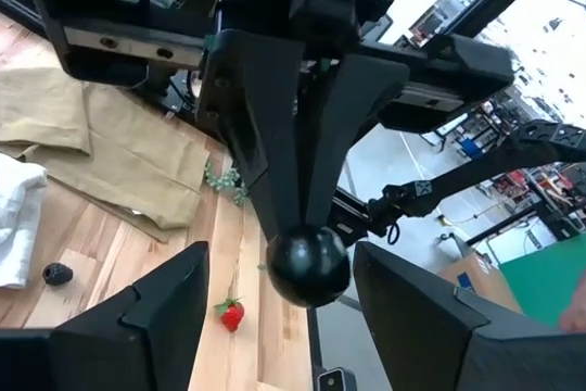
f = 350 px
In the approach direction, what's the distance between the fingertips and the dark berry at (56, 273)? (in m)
Approximately 0.210 meters
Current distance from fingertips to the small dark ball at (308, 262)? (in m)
Approximately 0.012 meters
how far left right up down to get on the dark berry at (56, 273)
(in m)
0.213 meters left; 0.136 meters down
